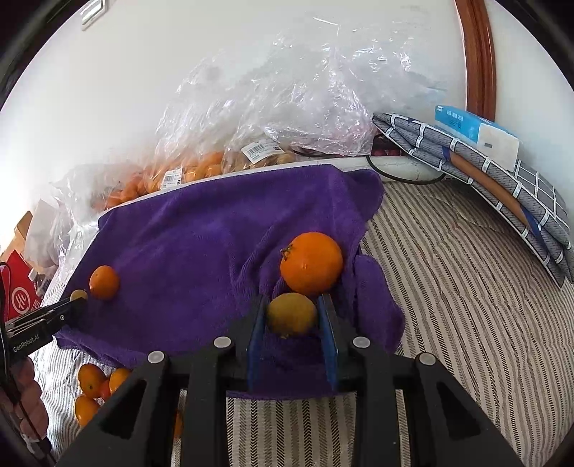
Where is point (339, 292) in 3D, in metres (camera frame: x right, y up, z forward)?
(0.031, -0.031, 0.139)

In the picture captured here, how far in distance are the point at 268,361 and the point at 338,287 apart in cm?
6.5

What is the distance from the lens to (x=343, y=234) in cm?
15.6

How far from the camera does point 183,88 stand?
281 millimetres

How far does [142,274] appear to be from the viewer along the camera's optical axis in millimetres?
200

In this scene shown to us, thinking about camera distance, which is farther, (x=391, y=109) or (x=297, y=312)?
(x=391, y=109)

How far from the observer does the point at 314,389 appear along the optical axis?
94 mm

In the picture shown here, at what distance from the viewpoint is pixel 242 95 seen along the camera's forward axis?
294mm

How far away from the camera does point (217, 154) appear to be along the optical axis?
322 millimetres

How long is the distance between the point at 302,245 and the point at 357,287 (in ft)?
0.141

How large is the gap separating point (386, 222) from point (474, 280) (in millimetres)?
105

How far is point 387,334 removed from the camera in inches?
4.10

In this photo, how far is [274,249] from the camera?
7.39 inches

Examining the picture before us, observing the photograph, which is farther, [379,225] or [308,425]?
[379,225]

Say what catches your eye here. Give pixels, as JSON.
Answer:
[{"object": "blue box", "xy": [477, 133]}, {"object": "folded grey checked cloth", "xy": [502, 190]}]

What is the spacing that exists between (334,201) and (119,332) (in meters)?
0.237

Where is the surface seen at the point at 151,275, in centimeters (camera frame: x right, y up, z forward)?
(-14.5, -3.2, 19.7)
